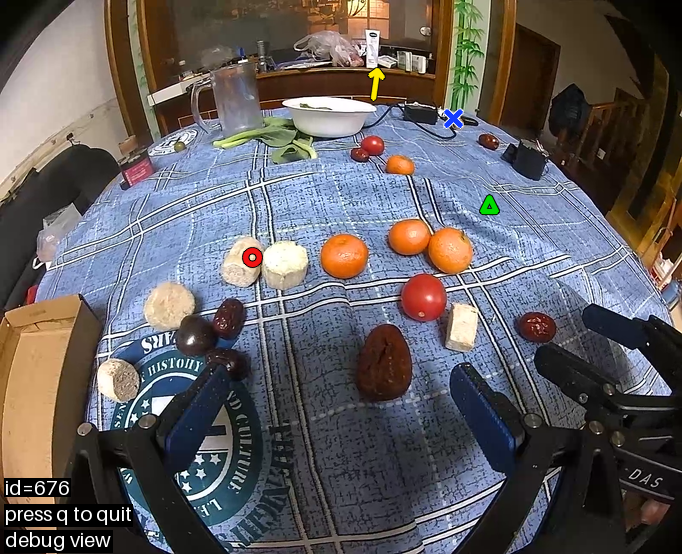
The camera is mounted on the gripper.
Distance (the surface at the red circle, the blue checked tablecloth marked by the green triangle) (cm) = 24.9
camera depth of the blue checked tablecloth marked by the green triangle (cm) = 24.7
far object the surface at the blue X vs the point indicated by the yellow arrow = point indicated by the yellow arrow
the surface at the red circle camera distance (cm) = 17.8
